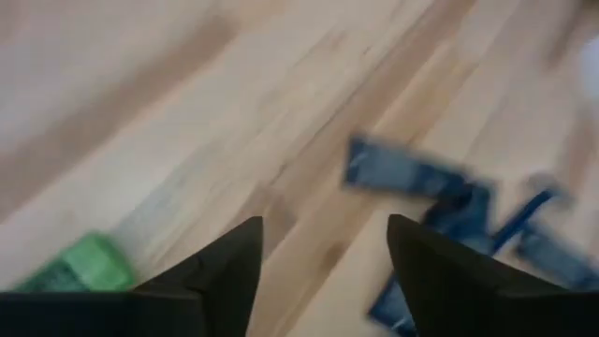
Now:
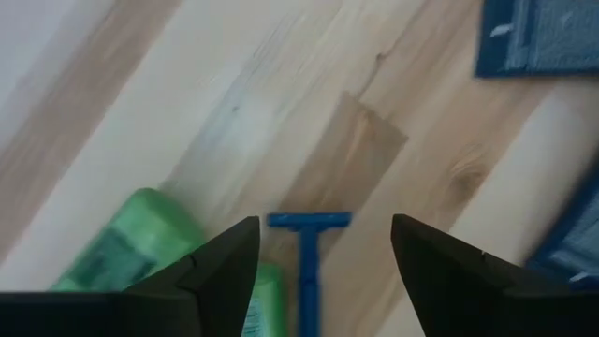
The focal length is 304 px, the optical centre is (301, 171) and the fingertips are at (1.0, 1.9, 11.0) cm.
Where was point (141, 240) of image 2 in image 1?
[86, 271]
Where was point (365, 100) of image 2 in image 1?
[276, 186]
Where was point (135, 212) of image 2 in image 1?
[84, 248]
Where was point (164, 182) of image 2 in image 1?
[112, 229]
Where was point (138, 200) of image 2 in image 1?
[89, 238]
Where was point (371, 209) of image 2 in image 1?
[269, 270]
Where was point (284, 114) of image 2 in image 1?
[216, 191]
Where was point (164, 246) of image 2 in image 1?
[104, 279]
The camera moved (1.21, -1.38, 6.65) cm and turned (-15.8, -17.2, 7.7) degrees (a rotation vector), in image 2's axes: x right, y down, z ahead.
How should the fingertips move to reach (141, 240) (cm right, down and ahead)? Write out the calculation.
In image 1: (86, 271)
Lens distortion: small
Corrected for the turn = (86, 271) rotated by (15.8, 17.2, -7.7) degrees = (216, 193)
Disparity in x = 216 - 141 = 75 px
Pixels from centre = 216 - 301 = -85 px
Depth = (focal length × move right - pixels from centre × move ahead) / disparity = (304 × 1.21 - (-85) × 6.65) / 75 = (367.84 - (-565.25)) / 75 = 933.09 / 75 = 12.4 cm
Right of the camera = (x - centre x) × depth / focal length = (141 - 301) × 12.4 / 304 = -6.5 cm
Down from the camera = (y - centre y) × depth / focal length = (240 - 171) × 12.4 / 304 = 2.8 cm
From the fingertips = (right, down, depth) - fingertips = (-6.5, 2.8, 12.4) - (1.0, 1.9, 11.0) = (-7.5, 0.9, 1.4) cm
Between the fingers? no
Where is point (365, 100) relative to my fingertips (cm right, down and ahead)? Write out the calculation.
In image 1: (276, 186)
Lens distortion: small
Corrected for the turn = (276, 186) rotated by (15.8, 17.2, -7.7) degrees = (366, 97)
Disparity in y = 97 - 100 = -3 px, too small to triangulate
Depth by eye ≈ 15.1 cm
Right of the camera = (x - centre x) × depth / focal length = (365 - 301) × 15.1 / 304 = 3.2 cm
Down from the camera = (y - centre y) × depth / focal length = (100 - 171) × 15.1 / 304 = -3.5 cm
From the fingertips = (right, down, depth) - fingertips = (3.2, -3.5, 15.1) - (1.0, 1.9, 11.0) = (2.2, -5.4, 4.1) cm
Between the fingers? no
